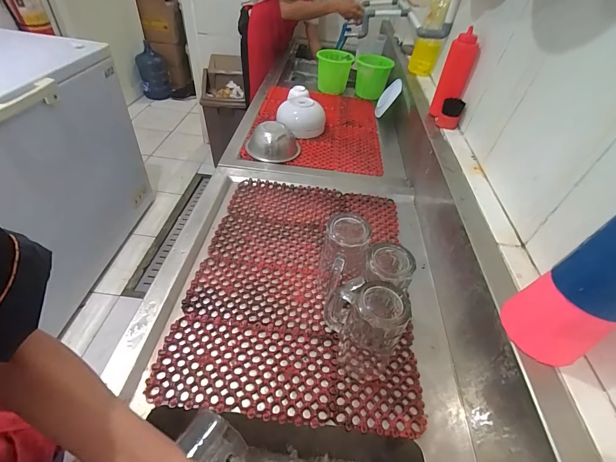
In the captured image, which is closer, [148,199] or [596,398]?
[596,398]

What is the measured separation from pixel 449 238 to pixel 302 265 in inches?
11.73

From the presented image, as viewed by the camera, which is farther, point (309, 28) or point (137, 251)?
point (137, 251)

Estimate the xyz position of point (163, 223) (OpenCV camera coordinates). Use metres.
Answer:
(-0.972, -0.052, 2.097)

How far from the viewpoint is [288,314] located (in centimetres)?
58.4

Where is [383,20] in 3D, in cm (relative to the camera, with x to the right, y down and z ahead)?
(39.8, -111.3, 165.6)

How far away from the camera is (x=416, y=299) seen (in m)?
0.65

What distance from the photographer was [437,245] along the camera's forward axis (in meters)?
0.66

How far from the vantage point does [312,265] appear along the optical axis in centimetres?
67.5

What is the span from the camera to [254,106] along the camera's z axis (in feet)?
4.09

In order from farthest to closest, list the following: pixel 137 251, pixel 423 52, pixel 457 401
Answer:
pixel 137 251 > pixel 423 52 > pixel 457 401

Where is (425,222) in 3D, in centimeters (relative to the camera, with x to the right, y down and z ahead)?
(28.4, -2.0, 75.7)

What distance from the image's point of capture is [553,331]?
14.18 inches

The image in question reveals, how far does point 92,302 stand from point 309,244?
144.7 centimetres

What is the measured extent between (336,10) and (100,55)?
118.2 cm

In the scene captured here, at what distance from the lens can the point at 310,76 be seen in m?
1.78

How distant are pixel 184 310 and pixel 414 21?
4.878ft

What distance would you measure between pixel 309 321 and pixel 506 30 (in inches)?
30.39

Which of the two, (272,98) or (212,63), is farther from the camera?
(212,63)

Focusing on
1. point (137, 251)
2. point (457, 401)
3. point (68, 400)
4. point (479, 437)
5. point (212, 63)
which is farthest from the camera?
point (212, 63)

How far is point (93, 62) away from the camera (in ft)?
4.93

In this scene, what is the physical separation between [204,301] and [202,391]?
161 mm

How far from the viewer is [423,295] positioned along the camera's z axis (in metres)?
0.65
